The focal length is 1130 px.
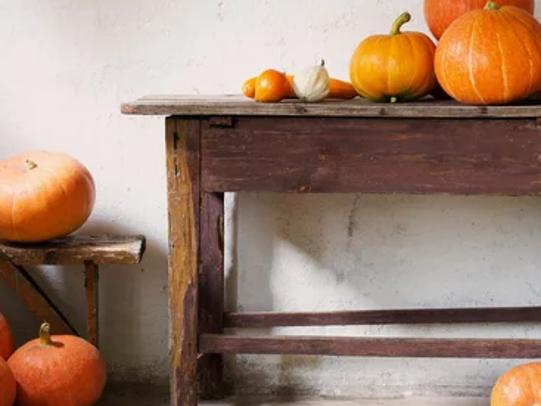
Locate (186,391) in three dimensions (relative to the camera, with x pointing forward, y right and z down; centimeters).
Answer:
(375, -28, 62)

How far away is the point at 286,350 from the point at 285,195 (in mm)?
779

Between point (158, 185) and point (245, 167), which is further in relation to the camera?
point (158, 185)

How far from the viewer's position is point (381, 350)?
3.63 meters

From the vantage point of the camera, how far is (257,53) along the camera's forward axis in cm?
418

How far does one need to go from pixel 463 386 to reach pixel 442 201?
70 cm

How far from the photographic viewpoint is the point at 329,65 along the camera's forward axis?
13.7ft

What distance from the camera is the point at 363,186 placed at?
3566 mm

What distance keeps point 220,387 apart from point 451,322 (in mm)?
900

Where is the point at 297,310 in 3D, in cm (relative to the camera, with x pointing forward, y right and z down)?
(432, 10, 41)

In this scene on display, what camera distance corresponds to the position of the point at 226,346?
12.1 ft

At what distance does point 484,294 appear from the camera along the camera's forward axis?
4263mm

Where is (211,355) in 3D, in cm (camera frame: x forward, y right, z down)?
(422, -22, 56)

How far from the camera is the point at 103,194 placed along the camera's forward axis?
429 cm

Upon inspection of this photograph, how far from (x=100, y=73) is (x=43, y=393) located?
1.20m

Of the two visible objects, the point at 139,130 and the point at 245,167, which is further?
the point at 139,130

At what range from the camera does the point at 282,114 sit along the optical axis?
3.52m

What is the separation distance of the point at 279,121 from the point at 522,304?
1316 millimetres

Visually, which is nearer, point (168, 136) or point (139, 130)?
point (168, 136)

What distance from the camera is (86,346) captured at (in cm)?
392

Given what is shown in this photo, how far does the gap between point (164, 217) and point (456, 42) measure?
1.41 metres
